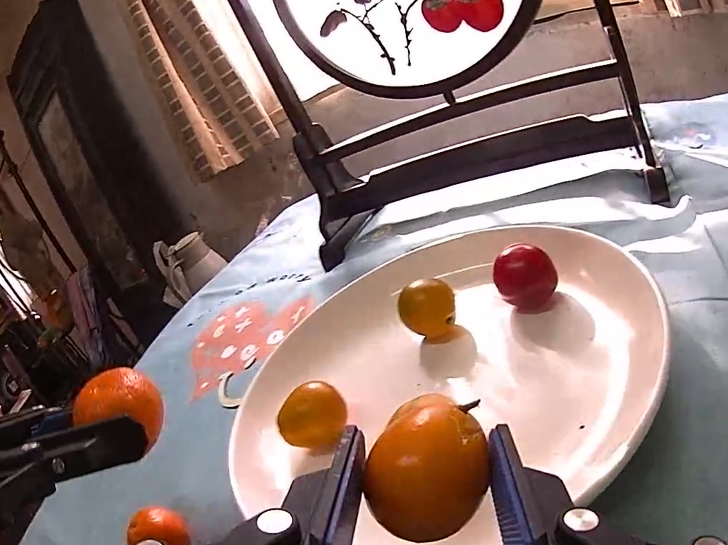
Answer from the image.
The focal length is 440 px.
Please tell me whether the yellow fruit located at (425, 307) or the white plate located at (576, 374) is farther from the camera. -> The yellow fruit.
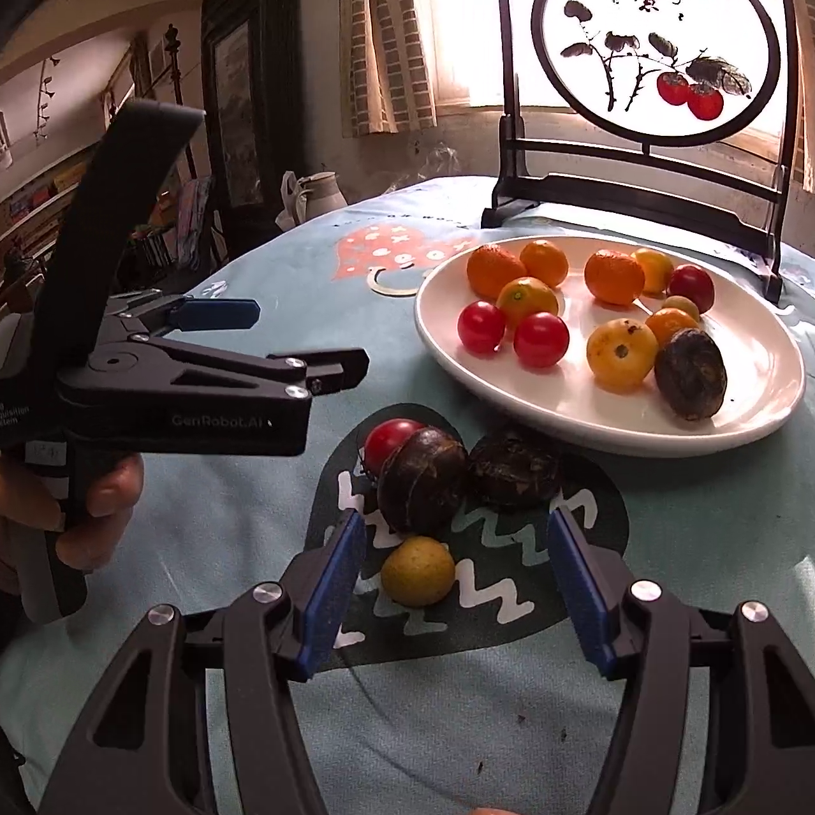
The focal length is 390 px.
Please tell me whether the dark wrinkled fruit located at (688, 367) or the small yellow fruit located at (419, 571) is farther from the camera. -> The dark wrinkled fruit.
